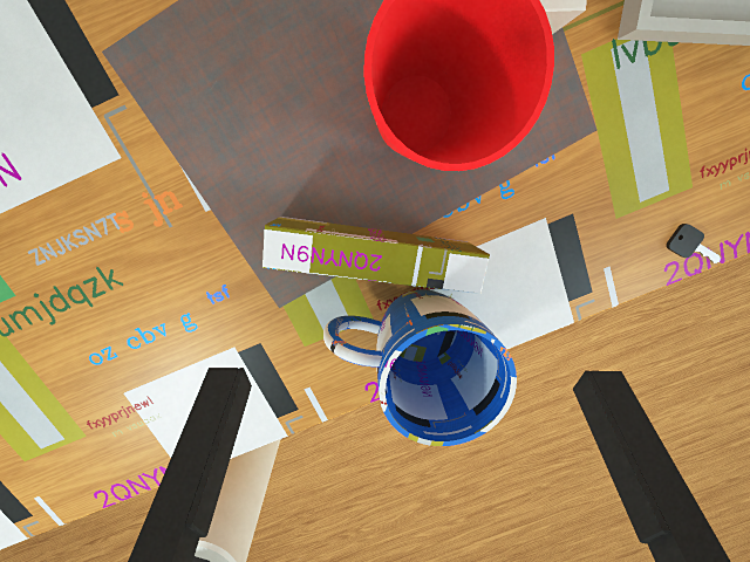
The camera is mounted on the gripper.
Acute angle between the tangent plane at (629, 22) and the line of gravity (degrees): 0
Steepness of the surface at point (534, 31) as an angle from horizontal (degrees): 84
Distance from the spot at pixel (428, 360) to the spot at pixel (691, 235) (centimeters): 22.9
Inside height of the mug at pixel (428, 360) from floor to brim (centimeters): 8.6
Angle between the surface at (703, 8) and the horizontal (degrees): 0
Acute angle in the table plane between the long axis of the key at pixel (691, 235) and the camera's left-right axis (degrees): 27
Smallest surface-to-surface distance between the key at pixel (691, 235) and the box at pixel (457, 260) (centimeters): 16.2
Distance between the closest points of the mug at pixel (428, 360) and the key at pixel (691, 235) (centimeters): 17.0
